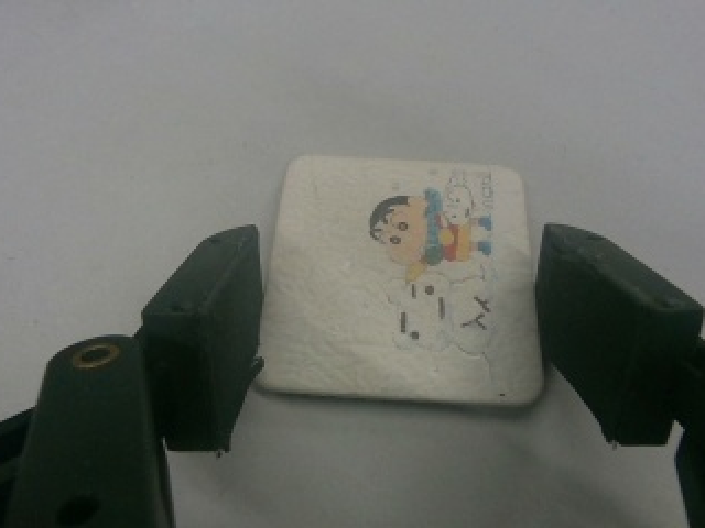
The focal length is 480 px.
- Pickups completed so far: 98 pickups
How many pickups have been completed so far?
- So far, 98 pickups have been completed.
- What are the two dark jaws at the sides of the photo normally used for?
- They are normally used for gripping and holding objects.
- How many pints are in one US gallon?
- Eight pints
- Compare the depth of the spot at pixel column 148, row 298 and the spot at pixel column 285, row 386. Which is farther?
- the spot at pixel column 148, row 298
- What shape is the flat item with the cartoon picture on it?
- Square with rounded corners
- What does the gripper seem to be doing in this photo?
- It seems to be lining up its jaws to grasp the flat item between them, or has just let it go.
